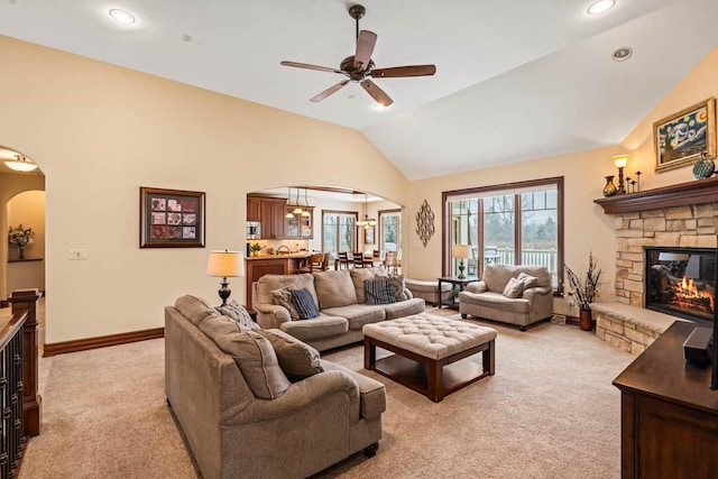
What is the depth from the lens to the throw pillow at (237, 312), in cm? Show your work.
Edge pixels: (219, 306), (260, 328)
Actual size across the view ≈ 35.6 cm
Apparent size = √((260 − 219)² + (328 − 306)²) = 47 px
Focal length ≈ 350 px
Distance from the camera = focal length × actual size / apparent size = 350 × 35.6 / 47 = 265.1 cm
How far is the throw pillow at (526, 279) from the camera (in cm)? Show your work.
Edge pixels: (516, 277), (537, 285)
Actual size across the view ≈ 34.7 cm
Apparent size = √((537 − 516)² + (285 − 277)²) = 22 px
Distance from the camera = focal length × actual size / apparent size = 350 × 34.7 / 22 = 552.0 cm
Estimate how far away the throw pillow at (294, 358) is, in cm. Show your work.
Edge pixels: (257, 330), (323, 371)
Actual size across the view ≈ 43.8 cm
Apparent size = √((323 − 257)² + (371 − 330)²) = 78 px
Distance from the camera = focal length × actual size / apparent size = 350 × 43.8 / 78 = 196.5 cm
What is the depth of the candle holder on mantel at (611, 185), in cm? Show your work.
Edge pixels: (610, 175), (610, 196)
Actual size across the view ≈ 30.7 cm
Apparent size = 196 − 175 = 21 px
Distance from the camera = focal length × actual size / apparent size = 350 × 30.7 / 21 = 511.7 cm
